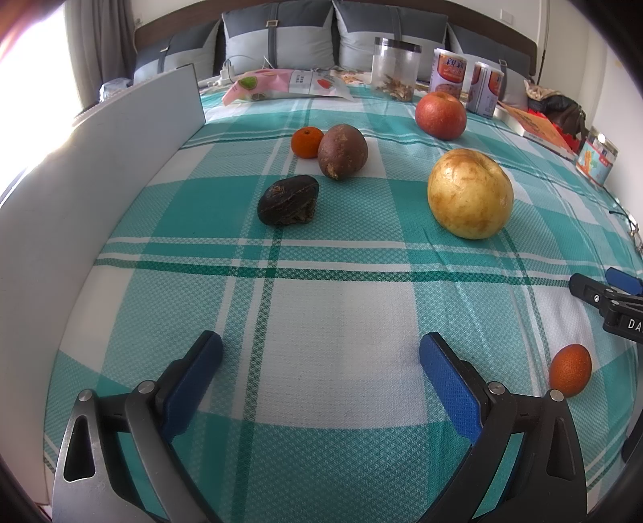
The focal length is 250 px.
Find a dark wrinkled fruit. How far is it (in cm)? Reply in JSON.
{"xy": [289, 200], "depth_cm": 13.8}
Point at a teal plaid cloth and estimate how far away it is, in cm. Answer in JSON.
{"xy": [320, 418], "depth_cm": 9.1}
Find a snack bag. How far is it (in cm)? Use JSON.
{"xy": [266, 84], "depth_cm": 31.7}
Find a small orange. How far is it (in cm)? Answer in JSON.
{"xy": [304, 142], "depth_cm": 19.8}
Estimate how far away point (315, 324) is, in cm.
11.8
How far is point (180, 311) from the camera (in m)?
0.12
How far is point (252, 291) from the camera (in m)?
0.13
